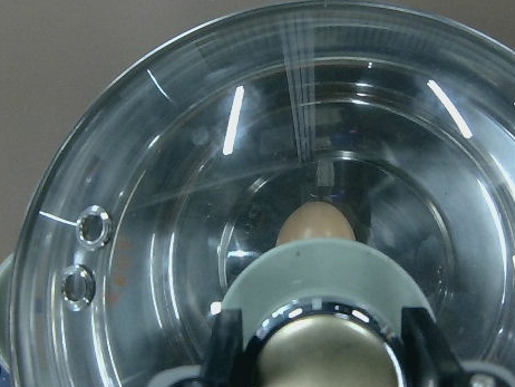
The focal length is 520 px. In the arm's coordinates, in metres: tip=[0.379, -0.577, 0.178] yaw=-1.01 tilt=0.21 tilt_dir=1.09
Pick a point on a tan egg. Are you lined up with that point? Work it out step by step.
Tan egg: pixel (316, 220)
Where the gripper would land: (321, 340)
Gap right in the image ≈ -0.005 m
Gap up in the image ≈ 0.031 m
Image right, in the arm's axes = (cos(yaw), sin(yaw)) = (cos(-1.01), sin(-1.01)) = (0.532, -0.847)
Image up, in the arm's axes = (-sin(yaw), cos(yaw)) = (0.847, 0.532)
Move = gap right · image right + gap up · image up = -0.005 · (0.532, -0.847) + 0.031 · (0.847, 0.532) = (0.024, 0.021) m
Target = tip + move = (0.379, -0.577) + (0.024, 0.021) = (0.403, -0.556) m
Length of the move = √(0.024² + 0.021²) = 0.032 m
Lined up (within 0.02 m)? 0.032 ≥ 0.02, so no
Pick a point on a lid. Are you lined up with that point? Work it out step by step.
Lid: pixel (221, 97)
Where the gripper would land: (321, 340)
Gap right in the image ≈ -0.043 m
Gap up in the image ≈ 0.089 m
Image right, in the arm's axes = (cos(yaw), sin(yaw)) = (cos(-1.01), sin(-1.01)) = (0.532, -0.847)
Image up, in the arm's axes = (-sin(yaw), cos(yaw)) = (0.847, 0.532)
Move = gap right · image right + gap up · image up = -0.043 · (0.532, -0.847) + 0.089 · (0.847, 0.532) = (0.053, 0.084) m
Target = tip + move = (0.379, -0.577) + (0.053, 0.084) = (0.432, -0.493) m
Length of the move = √(0.053² + 0.084²) = 0.099 m
Lined up (within 0.02 m)? 0.099 ≥ 0.02, so no
